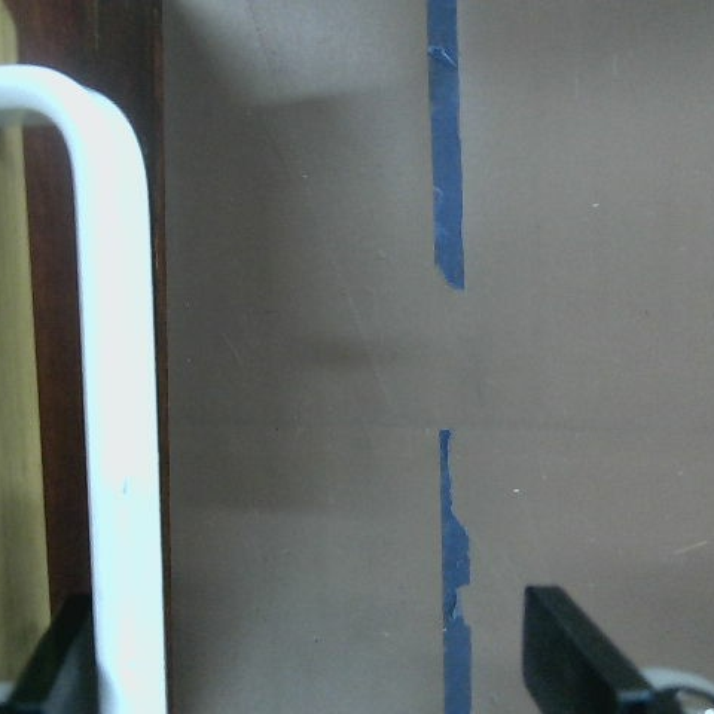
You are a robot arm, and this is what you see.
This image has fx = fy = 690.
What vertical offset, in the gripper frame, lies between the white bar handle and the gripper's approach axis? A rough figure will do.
up by 11 centimetres
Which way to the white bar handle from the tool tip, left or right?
left
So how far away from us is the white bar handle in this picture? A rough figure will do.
around 13 centimetres
